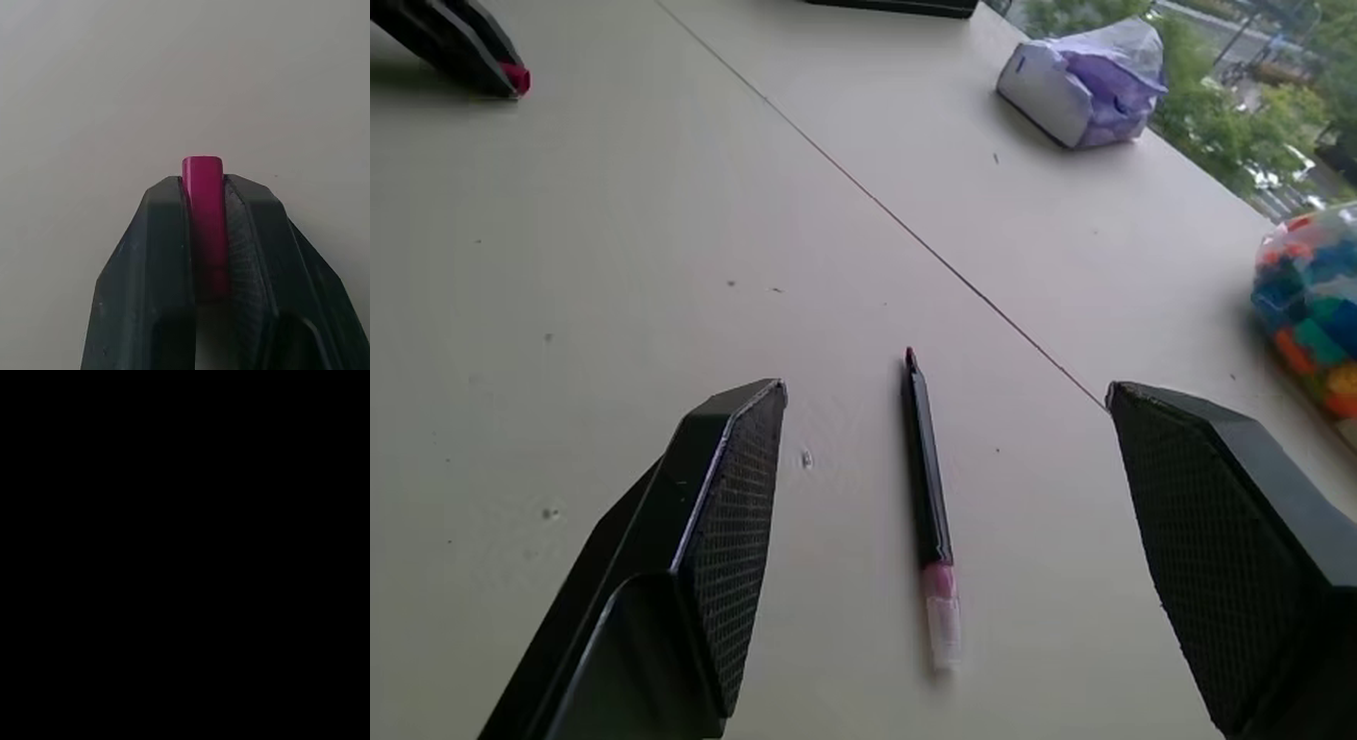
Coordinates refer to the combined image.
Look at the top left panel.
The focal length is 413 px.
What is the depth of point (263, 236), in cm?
6.9
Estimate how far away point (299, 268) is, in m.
0.064
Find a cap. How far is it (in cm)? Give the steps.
Position in the image: (205, 209)
Endpoints: (201, 156), (211, 298)
Span in the image = √((211 - 201)² + (298 - 156)²) = 142 px
Real span ≈ 3.0 cm
Depth = focal length · real span / span in the image = 413 · 3.0 / 142 = 8.7 cm
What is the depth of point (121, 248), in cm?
7.2
